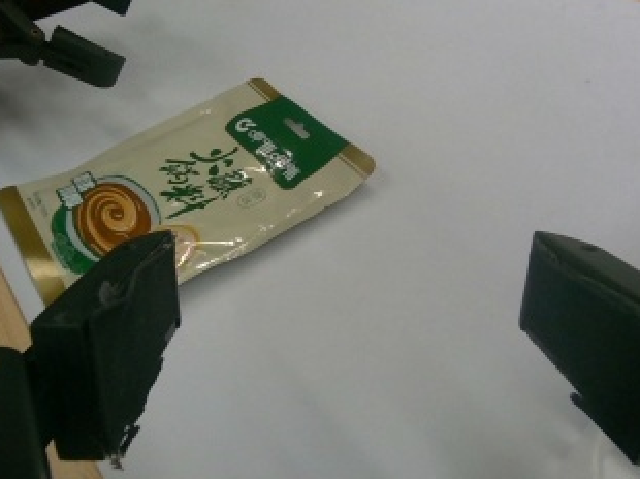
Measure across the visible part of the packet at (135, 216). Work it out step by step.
True span ≈ 18.3 cm
Opposite edges: (27, 264), (331, 130)
Span in the image = √((331 - 27)² + (264 - 130)²) = 332 px
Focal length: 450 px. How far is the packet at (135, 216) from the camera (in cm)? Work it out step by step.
Distance = focal length × true span / span in the image = 450 × 18.3 / 332 = 24.8 cm
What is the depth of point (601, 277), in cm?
7.4
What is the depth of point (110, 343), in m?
0.068
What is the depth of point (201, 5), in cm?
39.0
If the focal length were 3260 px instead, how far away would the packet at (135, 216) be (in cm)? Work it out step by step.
Distance = focal length × true span / span in the image = 3260 × 18.3 / 332 = 179.7 cm
